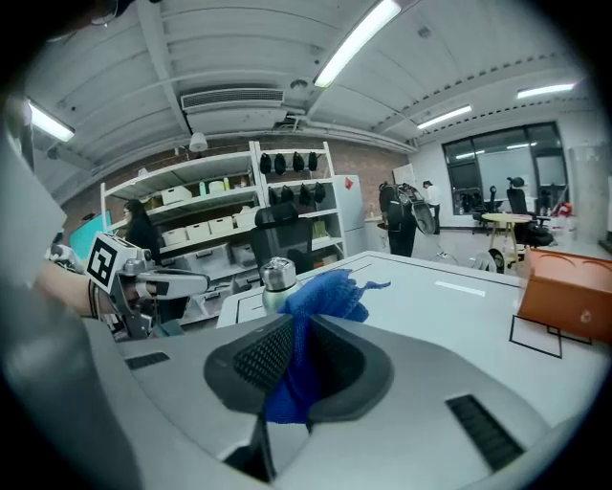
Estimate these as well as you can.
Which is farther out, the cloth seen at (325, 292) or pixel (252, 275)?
pixel (252, 275)
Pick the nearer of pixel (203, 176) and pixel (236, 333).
pixel (236, 333)
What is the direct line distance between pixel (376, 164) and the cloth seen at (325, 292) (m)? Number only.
4.03
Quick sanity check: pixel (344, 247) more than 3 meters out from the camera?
Nope.
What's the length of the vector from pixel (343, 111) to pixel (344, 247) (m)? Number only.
2.62
